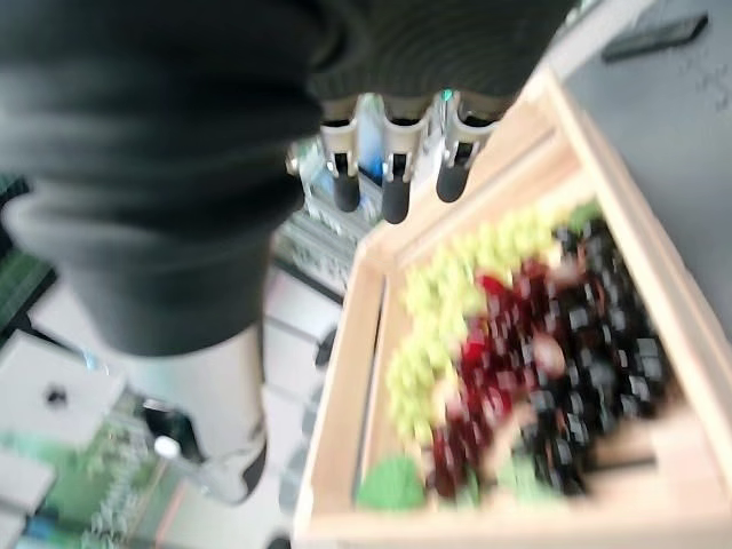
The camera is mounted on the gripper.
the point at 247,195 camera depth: 0.087 metres
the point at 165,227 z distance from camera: 0.081 metres
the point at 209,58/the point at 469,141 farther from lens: the point at 469,141
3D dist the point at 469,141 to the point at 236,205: 0.110 metres
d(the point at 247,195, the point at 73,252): 0.041 metres
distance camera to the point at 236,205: 0.086 metres
